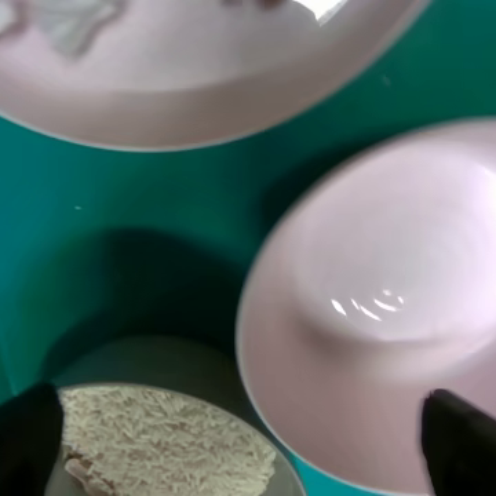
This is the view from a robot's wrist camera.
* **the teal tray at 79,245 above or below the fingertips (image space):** above
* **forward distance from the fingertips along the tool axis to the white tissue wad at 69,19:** 3.5 in
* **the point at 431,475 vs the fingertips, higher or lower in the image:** lower
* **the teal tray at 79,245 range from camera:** 6.9 in
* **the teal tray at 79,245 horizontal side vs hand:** left
